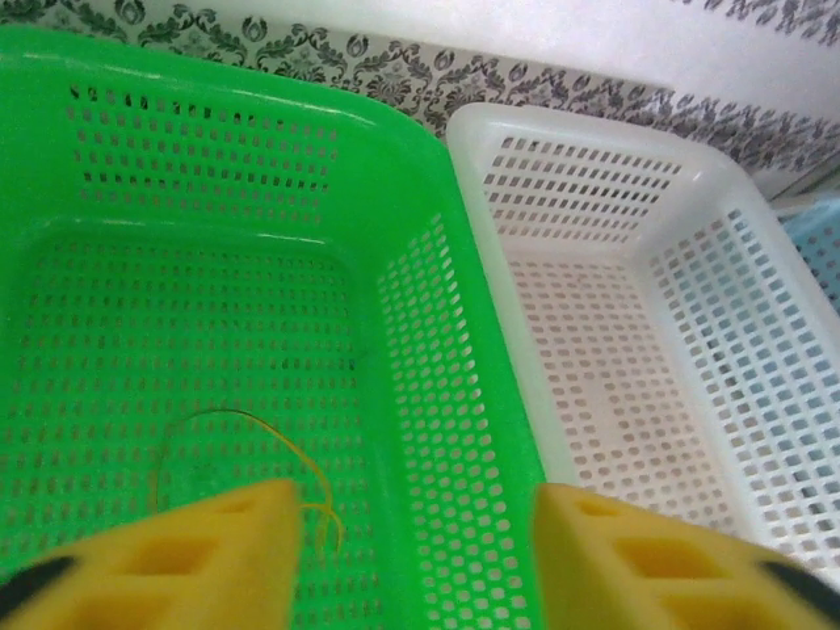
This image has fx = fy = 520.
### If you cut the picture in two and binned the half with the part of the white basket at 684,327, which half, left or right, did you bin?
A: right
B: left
A

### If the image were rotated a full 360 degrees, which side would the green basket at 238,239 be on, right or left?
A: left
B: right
A

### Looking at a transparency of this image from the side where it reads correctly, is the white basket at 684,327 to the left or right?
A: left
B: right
B

